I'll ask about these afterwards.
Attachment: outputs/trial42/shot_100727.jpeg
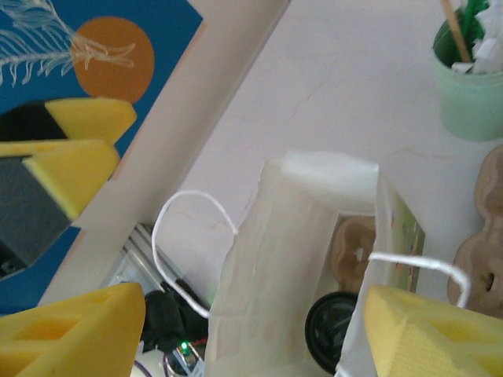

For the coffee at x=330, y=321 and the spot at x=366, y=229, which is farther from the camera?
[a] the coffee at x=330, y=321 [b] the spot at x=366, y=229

b

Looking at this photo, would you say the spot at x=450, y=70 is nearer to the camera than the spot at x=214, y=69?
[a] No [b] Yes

b

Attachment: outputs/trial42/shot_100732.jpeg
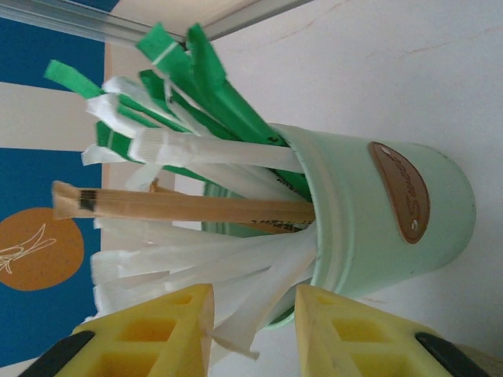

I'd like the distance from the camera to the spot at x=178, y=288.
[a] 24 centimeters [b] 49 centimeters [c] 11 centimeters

c

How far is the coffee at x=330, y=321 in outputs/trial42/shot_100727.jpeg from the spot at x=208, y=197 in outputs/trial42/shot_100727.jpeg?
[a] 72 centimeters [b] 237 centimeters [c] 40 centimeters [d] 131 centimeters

c

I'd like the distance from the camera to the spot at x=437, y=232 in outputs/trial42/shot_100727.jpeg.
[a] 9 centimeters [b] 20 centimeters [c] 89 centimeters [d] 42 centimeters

d

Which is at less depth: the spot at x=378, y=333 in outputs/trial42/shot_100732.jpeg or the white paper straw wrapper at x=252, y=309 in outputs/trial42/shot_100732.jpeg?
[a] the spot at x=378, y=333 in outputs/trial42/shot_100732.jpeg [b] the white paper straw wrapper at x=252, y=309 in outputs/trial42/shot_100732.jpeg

a

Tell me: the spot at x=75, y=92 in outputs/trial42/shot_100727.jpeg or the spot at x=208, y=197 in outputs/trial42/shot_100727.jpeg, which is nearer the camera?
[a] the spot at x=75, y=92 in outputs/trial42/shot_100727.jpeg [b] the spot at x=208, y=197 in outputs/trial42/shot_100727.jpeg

a

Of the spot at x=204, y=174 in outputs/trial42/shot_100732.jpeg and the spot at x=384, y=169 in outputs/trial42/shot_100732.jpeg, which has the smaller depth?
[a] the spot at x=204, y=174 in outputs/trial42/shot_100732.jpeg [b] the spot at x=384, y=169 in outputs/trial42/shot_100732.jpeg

a

